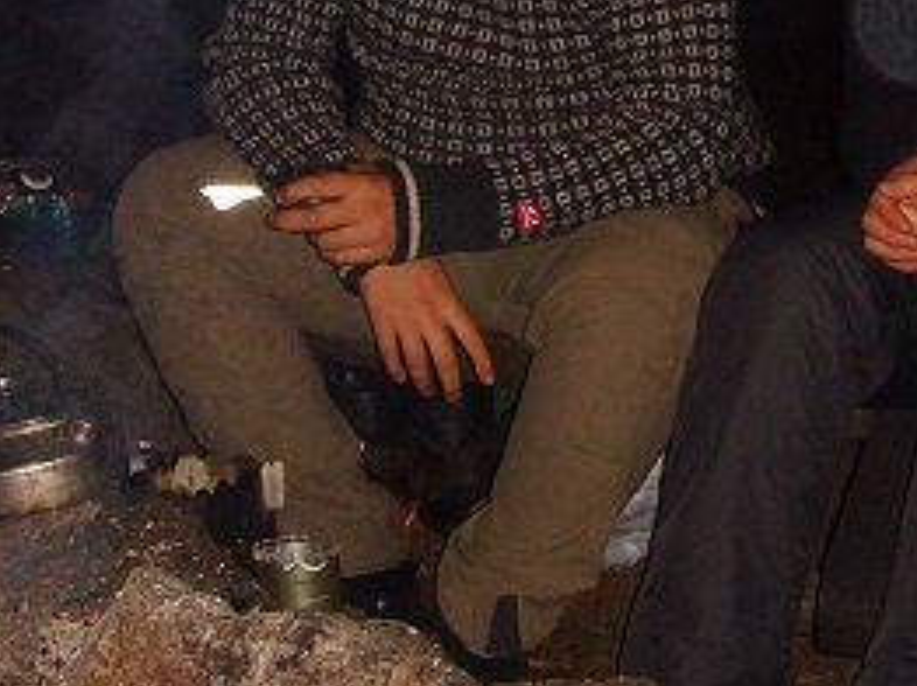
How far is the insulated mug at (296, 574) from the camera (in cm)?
238.0
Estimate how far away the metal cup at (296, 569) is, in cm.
238.0
